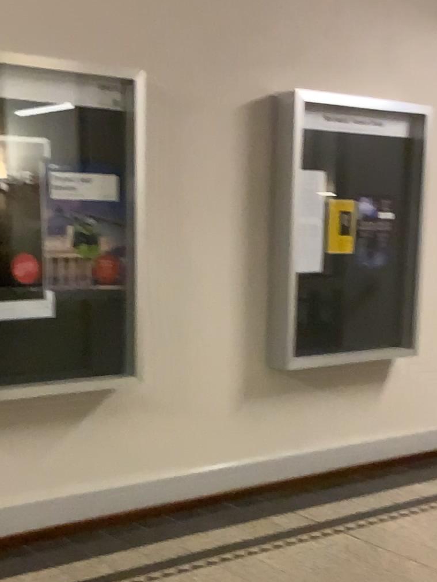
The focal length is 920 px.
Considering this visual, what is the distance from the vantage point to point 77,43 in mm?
4338

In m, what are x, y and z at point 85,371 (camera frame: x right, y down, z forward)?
(-0.63, 0.39, 4.36)

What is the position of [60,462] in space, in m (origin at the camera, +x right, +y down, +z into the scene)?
(-0.77, 0.83, 4.40)

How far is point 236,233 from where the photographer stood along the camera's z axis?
16.4 feet

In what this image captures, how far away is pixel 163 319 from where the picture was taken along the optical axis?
4725mm

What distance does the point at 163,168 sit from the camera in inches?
185

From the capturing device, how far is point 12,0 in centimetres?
412

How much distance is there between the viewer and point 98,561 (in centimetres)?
402

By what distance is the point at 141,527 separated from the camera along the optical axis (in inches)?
176

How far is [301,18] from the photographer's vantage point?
5140mm

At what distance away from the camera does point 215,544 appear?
426 cm
